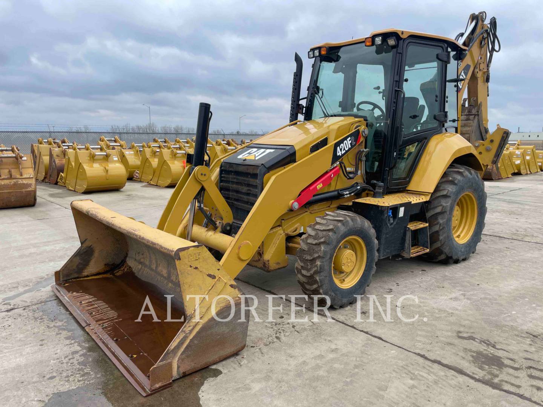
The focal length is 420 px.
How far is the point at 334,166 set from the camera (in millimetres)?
4352

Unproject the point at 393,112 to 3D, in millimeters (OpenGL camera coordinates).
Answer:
(1332, 991, -4531)

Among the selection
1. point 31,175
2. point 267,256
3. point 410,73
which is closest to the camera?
point 267,256

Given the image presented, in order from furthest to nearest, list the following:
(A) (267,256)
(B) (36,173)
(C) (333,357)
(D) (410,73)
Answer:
(B) (36,173)
(D) (410,73)
(A) (267,256)
(C) (333,357)

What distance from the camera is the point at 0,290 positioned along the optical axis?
14.8 ft

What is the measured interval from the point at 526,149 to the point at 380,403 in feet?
63.2

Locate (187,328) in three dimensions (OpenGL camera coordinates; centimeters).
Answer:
(-57, -85, -282)

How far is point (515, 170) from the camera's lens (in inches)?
701

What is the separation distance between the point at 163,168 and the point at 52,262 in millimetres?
8546

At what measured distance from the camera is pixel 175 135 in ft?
98.9

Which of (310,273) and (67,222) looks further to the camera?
(67,222)

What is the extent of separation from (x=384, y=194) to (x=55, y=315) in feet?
11.9

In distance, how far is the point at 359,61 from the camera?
15.9 ft

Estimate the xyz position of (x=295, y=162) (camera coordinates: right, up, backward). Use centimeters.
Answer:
(23, 40, -411)

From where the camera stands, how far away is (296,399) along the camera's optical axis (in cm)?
265

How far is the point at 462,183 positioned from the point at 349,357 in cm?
303

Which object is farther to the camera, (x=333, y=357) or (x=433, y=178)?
(x=433, y=178)

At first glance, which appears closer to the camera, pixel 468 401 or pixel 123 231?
pixel 468 401

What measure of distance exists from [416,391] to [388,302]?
57.4 inches

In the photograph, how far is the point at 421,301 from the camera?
164 inches

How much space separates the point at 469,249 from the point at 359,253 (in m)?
2.17

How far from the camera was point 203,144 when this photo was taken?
13.0ft

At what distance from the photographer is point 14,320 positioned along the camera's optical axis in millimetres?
3816
